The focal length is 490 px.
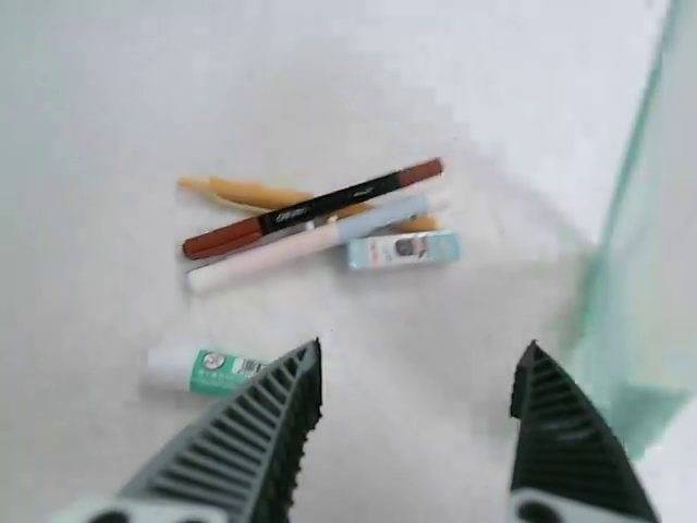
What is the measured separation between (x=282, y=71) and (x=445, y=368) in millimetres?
174

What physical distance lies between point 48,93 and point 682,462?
36.9 cm

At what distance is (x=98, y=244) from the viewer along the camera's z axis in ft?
0.770

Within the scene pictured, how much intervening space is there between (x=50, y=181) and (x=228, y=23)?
0.121m

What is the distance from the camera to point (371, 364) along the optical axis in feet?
0.784

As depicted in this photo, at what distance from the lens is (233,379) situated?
21.2 centimetres

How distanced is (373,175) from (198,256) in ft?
0.317

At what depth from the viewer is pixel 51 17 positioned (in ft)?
0.830

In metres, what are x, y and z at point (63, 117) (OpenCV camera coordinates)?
(-0.135, -0.069, 0.245)

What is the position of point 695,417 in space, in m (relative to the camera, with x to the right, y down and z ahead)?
(0.185, 0.083, 0.255)

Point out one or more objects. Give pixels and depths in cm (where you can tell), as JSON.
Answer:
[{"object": "pouch", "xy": [643, 251]}, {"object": "small light-blue tube", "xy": [403, 248], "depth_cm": 23.7}, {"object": "pale pen", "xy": [294, 246], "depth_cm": 23.6}, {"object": "green-and-white glue tube", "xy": [212, 368], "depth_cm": 21.2}, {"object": "brown-and-black marker", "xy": [316, 207], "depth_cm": 23.9}, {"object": "yellow pencil", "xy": [245, 193], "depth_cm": 24.3}]

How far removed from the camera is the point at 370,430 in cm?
23.3

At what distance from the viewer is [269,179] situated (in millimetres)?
250

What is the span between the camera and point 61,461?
215 millimetres

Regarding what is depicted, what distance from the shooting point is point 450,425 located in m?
0.239
